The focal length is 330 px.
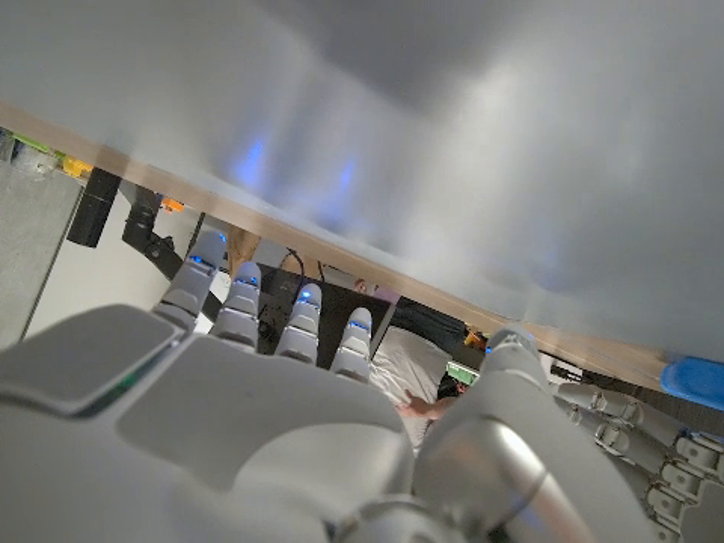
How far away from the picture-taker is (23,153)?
910mm

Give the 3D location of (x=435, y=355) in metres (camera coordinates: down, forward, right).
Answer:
(0.325, 1.394, 0.306)

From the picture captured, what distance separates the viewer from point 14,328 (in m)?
1.567

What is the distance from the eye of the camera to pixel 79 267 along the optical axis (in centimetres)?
177.3

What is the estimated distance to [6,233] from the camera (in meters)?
1.280

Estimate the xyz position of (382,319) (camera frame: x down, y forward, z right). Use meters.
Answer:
(0.102, 0.769, 0.047)

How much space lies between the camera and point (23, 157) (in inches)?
36.02

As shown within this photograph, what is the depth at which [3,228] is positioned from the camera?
125.5 centimetres

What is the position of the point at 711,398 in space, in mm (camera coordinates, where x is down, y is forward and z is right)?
(86, 244, 254)

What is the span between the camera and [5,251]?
1.307 meters

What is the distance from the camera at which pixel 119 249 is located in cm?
186.3

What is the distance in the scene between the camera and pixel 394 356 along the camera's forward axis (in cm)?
133.5
